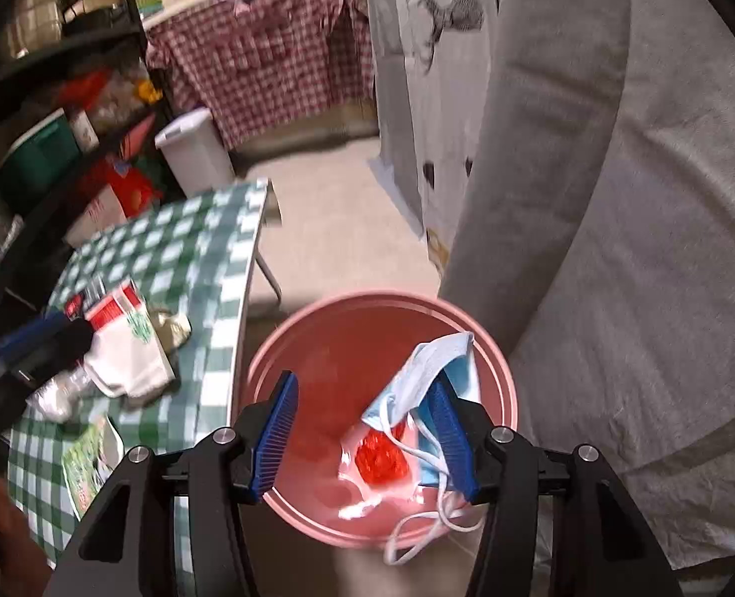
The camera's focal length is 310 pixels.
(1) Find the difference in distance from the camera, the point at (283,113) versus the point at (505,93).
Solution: 32 in, approximately.
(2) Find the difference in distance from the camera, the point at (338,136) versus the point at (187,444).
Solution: 39 in, approximately.
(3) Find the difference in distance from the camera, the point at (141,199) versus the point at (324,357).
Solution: 17 in, approximately.
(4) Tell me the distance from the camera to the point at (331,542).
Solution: That's 7 in.
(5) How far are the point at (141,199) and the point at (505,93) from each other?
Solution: Around 42 in.
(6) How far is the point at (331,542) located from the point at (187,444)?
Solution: Around 5 in, point to point.
